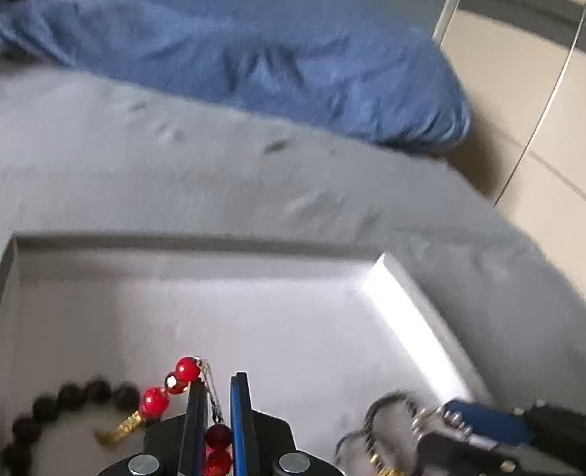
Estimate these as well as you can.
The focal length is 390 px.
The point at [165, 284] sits 25 cm from the camera.
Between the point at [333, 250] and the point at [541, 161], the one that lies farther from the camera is the point at [541, 161].
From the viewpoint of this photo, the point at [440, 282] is 43 cm away.
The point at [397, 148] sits 97 cm from the camera.
